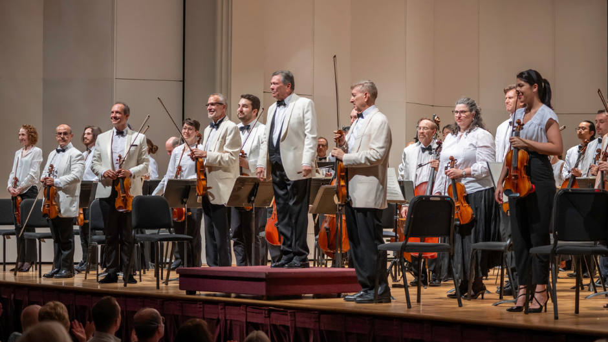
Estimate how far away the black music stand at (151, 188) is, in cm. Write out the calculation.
Edge pixels: (143, 181), (161, 181)
True size ≈ 20.6 cm
Size in the image = 161 - 143 = 18 px
Focal length ≈ 1350 px
Depth = focal length * true size / size in the image = 1350 * 20.6 / 18 = 1545.0 cm
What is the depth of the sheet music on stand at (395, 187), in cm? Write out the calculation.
Edge pixels: (388, 167), (401, 203)
True size ≈ 33.1 cm
Size in the image = sqrt((401 - 388)^2 + (203 - 167)^2) = 38 px
Depth = focal length * true size / size in the image = 1350 * 33.1 / 38 = 1175.9 cm
